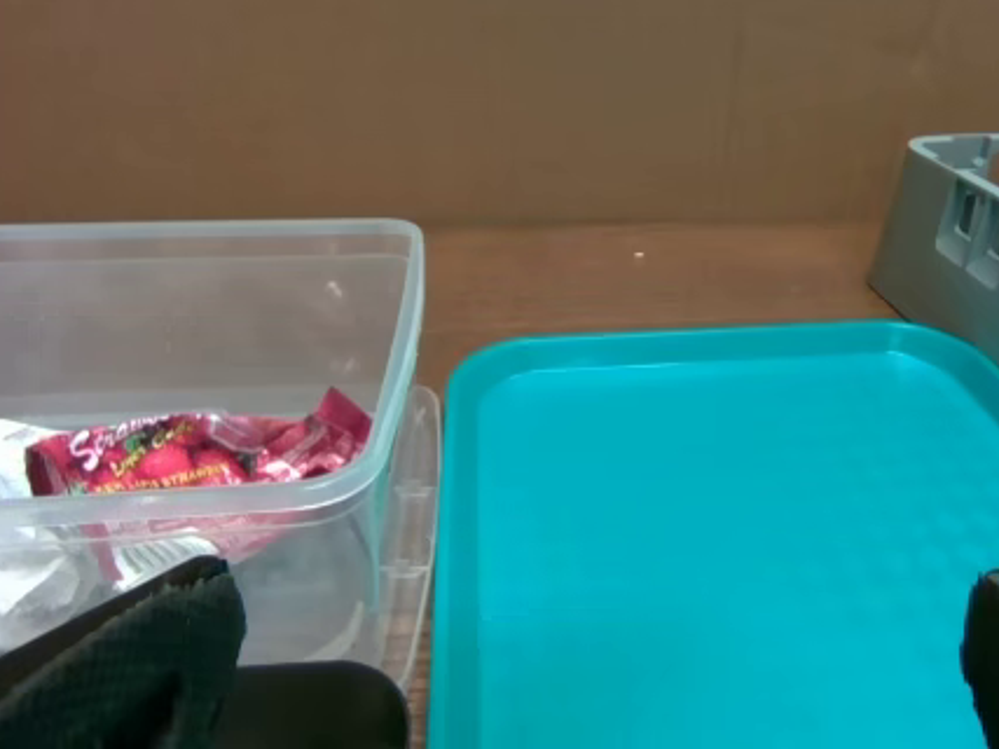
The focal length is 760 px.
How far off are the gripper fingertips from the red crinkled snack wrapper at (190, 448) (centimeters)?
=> About 26.2cm from the red crinkled snack wrapper at (190, 448).
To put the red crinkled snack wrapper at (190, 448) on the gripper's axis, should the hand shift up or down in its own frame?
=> In the gripper's frame, the vertical direction toward the red crinkled snack wrapper at (190, 448) is down.
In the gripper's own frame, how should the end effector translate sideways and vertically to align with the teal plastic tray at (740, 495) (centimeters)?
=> In the gripper frame, pointing the fingers straight at the teal plastic tray at (740, 495) calls for a shift of 6.3cm to the right and 15.2cm down.
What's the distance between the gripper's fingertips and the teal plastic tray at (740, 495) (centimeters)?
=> The teal plastic tray is 26.9cm away.
